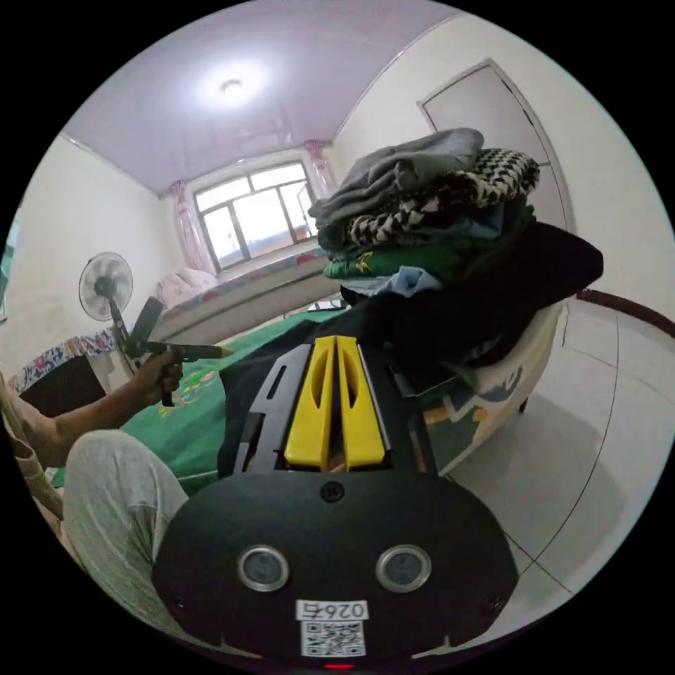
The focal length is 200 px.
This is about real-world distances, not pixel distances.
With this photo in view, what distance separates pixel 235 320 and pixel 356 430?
172.4cm

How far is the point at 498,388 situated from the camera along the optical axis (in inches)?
9.68

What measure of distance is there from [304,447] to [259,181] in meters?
4.331

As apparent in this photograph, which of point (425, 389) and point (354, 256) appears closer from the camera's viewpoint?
point (425, 389)

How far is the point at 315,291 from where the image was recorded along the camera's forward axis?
1.694 metres

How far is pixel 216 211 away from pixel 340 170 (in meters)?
2.501

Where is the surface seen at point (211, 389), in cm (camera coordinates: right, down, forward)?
(-39.4, 13.8, 53.3)

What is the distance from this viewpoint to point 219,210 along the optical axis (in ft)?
8.837

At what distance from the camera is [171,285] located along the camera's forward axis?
1.988 m

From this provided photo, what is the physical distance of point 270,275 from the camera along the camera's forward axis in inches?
60.31

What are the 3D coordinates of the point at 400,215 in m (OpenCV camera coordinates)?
(0.074, -0.155, 0.204)

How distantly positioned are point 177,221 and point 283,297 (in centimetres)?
288.9

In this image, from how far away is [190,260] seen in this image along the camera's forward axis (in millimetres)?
2581

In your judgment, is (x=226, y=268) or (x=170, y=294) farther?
(x=226, y=268)

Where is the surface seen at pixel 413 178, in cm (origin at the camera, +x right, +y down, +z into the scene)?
(7.4, -16.4, 14.8)

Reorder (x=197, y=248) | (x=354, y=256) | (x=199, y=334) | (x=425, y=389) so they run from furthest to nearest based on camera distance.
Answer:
(x=197, y=248) > (x=199, y=334) > (x=354, y=256) > (x=425, y=389)

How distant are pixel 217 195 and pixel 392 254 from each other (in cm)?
412.7

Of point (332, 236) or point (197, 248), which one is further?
point (197, 248)

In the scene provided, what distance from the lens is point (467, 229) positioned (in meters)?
0.176

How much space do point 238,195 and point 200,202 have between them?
722mm

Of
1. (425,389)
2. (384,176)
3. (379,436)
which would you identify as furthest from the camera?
(425,389)

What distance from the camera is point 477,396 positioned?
25.6 cm

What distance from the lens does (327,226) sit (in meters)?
0.420
